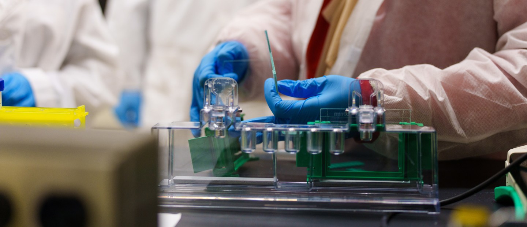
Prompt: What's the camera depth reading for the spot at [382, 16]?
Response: 499 millimetres, roughly.

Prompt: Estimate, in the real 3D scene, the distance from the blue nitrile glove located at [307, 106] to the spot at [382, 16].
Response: About 242 millimetres, straight-line.

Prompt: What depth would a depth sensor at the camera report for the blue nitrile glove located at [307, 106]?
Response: The blue nitrile glove located at [307, 106] sits about 333 millimetres away.

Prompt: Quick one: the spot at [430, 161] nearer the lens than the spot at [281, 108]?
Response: Yes.

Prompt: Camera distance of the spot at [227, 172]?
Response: Looks like 291 millimetres.

